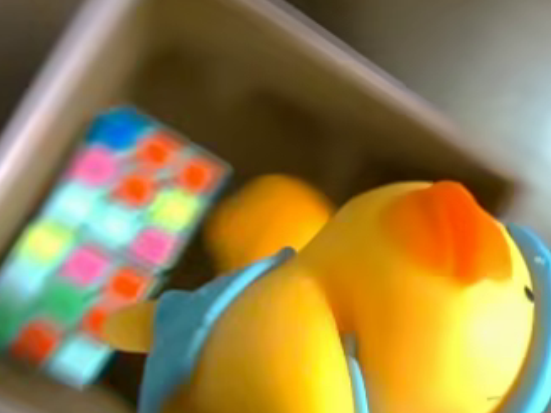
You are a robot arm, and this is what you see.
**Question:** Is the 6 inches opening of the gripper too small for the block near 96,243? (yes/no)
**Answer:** no

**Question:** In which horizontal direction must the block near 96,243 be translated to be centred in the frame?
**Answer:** right

